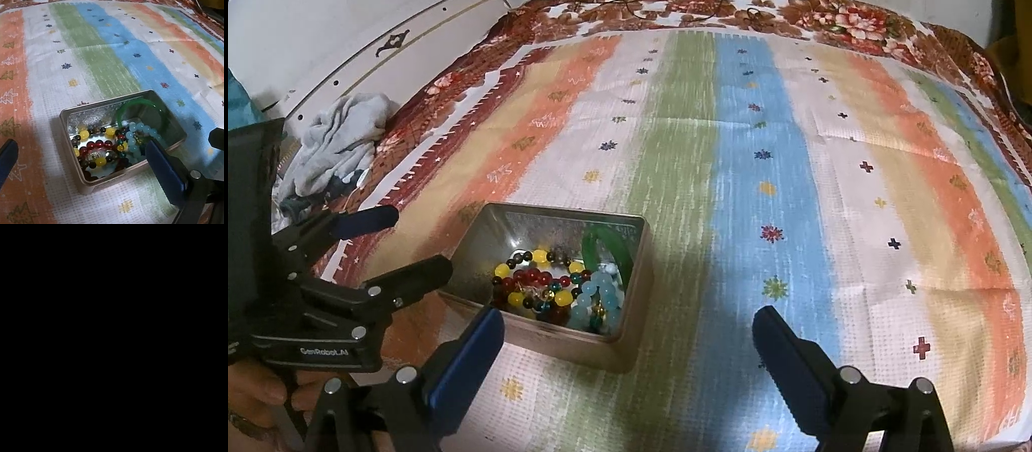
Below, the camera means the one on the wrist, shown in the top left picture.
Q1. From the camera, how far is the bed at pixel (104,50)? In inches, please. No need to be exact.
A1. 16 inches

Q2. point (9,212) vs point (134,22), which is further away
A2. point (134,22)

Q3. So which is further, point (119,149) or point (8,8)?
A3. point (8,8)

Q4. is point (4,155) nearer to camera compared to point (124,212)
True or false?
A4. true

